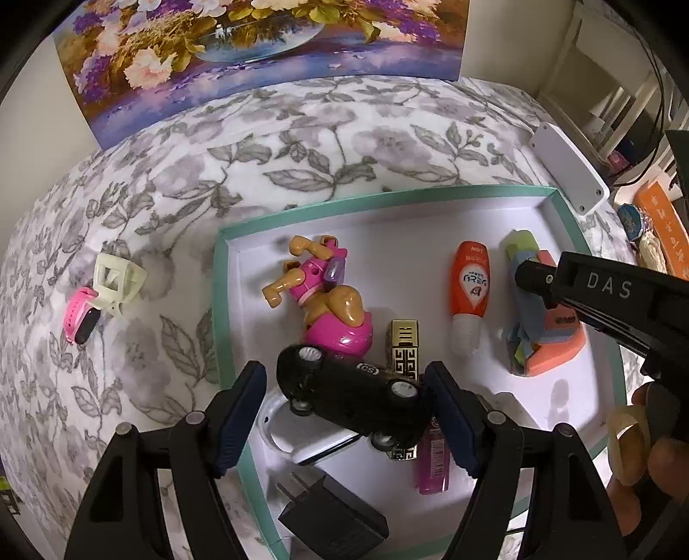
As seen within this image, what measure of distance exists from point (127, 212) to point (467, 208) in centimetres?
32.7

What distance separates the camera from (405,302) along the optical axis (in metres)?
0.17

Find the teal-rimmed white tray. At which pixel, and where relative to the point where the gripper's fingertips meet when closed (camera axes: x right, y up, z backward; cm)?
(220, 302), offset (-7.5, 3.1, -1.8)

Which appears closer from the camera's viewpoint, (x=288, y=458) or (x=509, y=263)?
(x=288, y=458)

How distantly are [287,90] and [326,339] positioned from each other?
32.0cm

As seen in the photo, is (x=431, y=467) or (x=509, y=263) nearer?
(x=431, y=467)

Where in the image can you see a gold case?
[403, 345]

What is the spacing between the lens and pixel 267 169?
0.691 feet

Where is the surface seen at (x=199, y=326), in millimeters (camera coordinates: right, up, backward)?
(-103, -22, -168)

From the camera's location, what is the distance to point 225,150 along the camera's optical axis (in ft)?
0.70

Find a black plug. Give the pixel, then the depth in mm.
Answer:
(332, 521), 104 mm

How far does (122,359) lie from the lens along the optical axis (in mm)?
159

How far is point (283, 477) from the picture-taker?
0.14 metres

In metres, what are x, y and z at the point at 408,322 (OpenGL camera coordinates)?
(0.036, -0.015, -0.145)

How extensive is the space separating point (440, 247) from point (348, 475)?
0.552 feet

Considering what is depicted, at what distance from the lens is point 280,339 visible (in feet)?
0.54

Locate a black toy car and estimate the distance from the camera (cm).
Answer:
(353, 396), 9.2 cm

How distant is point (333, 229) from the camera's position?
0.18 metres

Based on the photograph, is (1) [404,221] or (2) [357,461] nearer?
(2) [357,461]

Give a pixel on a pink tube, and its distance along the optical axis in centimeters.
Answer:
[431,465], 12.7 centimeters

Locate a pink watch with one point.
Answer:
(80, 319)

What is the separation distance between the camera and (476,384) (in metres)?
0.15

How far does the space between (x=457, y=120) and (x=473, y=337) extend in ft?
0.78
